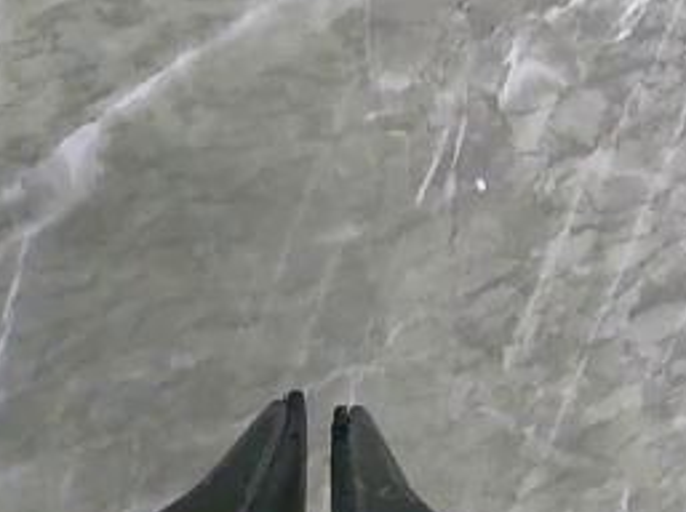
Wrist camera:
the spot at pixel (497, 414) depth from viewpoint - 13.1 inches.
excess range of the spot at pixel (593, 86) relative to the spot at pixel (84, 44) - 2.8 inches.
measured depth of the spot at pixel (4, 174) - 10.1 inches.
distance the spot at pixel (4, 174) to the spot at pixel (84, 44) - 1.5 inches.
larger camera distance the spot at pixel (305, 297) or the spot at pixel (665, 449) - The spot at pixel (665, 449).
estimated 3D distance, the spot at pixel (665, 449) to the spot at pixel (497, 414) - 3.0 inches.
the spot at pixel (126, 94) camera depth - 10.5 inches.
3D dist the spot at pixel (126, 94) to the spot at pixel (593, 86) - 5.9 inches.
